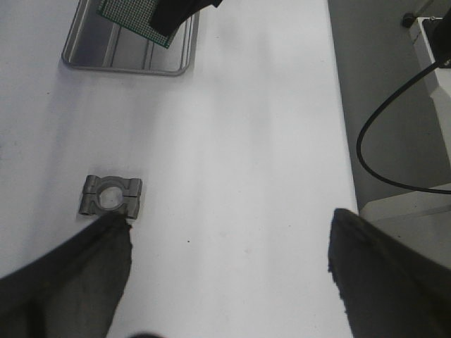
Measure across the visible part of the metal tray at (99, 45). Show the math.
Physical span ≈ 14.9 cm
Opposite edges: (69, 31), (194, 48)
Span in the image = √((194 − 69)² + (48 − 31)²) = 126 px
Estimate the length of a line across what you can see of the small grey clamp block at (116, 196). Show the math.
Physical span ≈ 5.3 cm
Opposite edges: (82, 194), (138, 198)
Span in the image = √((138 − 82)² + (198 − 194)²) = 56 px
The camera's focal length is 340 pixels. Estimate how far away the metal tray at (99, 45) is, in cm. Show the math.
Distance from the camera = focal length × physical span / span in the image = 340 × 14.9 / 126 = 40.2 cm
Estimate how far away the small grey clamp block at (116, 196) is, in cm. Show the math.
Distance from the camera = focal length × physical span / span in the image = 340 × 5.3 / 56 = 32.2 cm
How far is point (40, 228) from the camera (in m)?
0.323
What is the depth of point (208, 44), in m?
0.434
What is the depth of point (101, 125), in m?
0.375
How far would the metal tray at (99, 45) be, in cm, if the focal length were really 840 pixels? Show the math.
Distance from the camera = focal length × physical span / span in the image = 840 × 14.9 / 126 = 99.3 cm
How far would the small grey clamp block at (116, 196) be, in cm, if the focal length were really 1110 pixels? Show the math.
Distance from the camera = focal length × physical span / span in the image = 1110 × 5.3 / 56 = 105.1 cm
